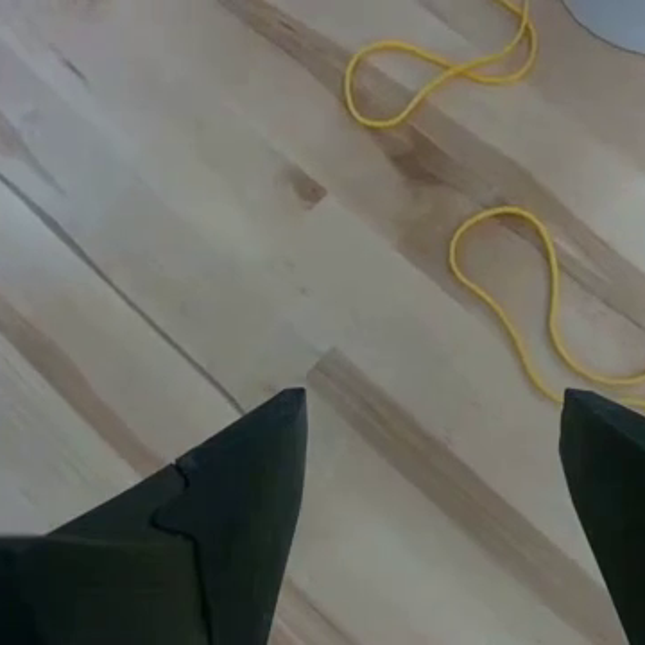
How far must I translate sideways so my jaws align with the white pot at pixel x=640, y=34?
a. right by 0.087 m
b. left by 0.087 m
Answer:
a
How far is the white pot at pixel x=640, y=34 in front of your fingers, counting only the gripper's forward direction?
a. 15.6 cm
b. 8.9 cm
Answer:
a
